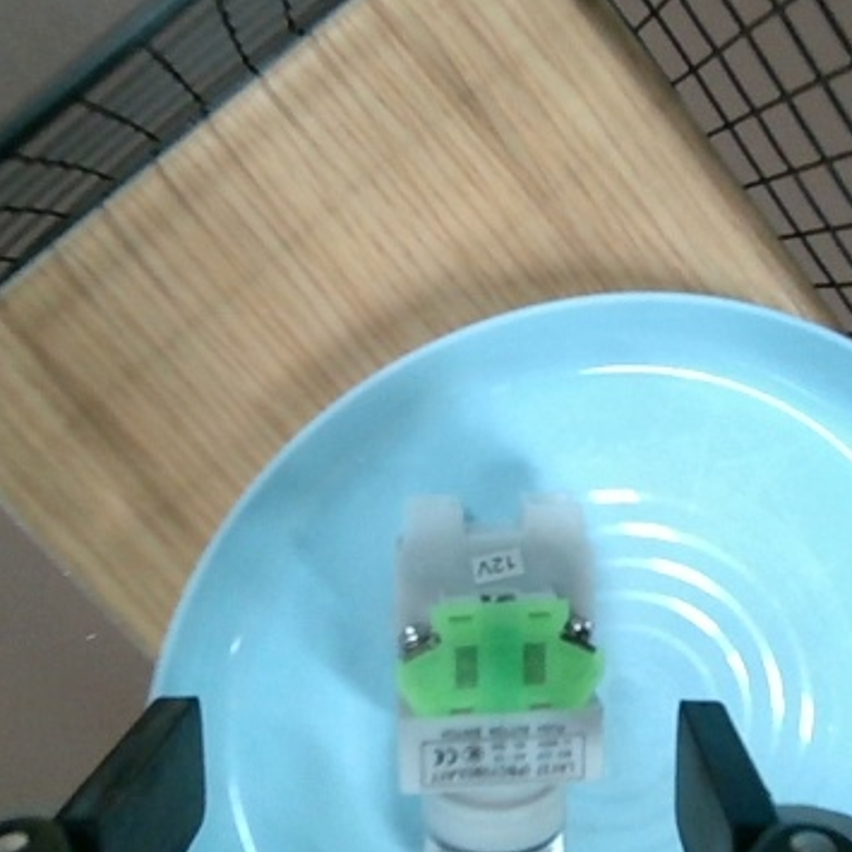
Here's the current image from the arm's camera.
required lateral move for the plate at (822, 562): right
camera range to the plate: 8 inches
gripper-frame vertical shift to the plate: up by 1 inch
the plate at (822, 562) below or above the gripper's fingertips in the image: above
